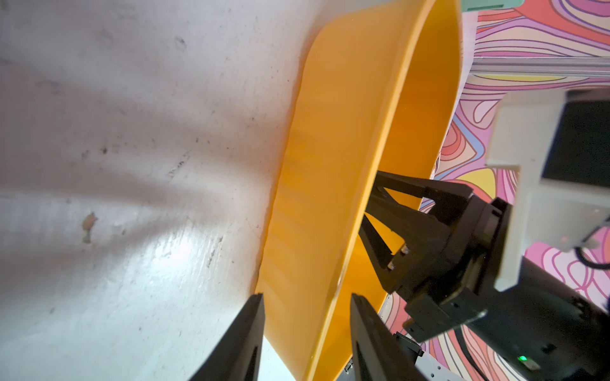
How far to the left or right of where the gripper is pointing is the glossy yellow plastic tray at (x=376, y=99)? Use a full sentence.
The off-center distance of the glossy yellow plastic tray from the gripper centerline is 2.9 cm right.
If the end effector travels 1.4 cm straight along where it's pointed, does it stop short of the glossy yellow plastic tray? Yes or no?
yes
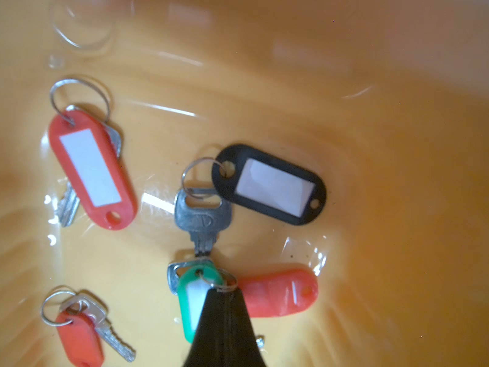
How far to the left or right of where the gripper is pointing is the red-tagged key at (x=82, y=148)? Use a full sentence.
The off-center distance of the red-tagged key at (x=82, y=148) from the gripper centerline is 5.8 cm left.
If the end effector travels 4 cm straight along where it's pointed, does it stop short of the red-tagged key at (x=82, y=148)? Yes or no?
no
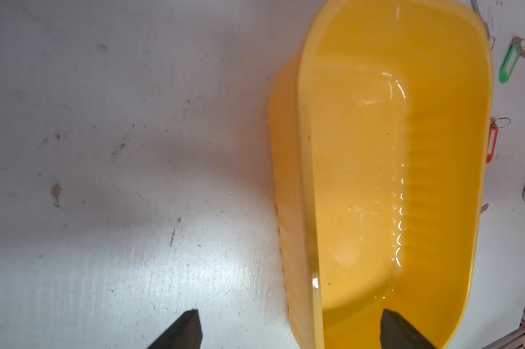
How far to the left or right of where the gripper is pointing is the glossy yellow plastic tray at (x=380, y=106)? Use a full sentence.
The off-center distance of the glossy yellow plastic tray from the gripper centerline is 7.9 cm right.
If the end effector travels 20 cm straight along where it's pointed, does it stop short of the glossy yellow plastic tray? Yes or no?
no
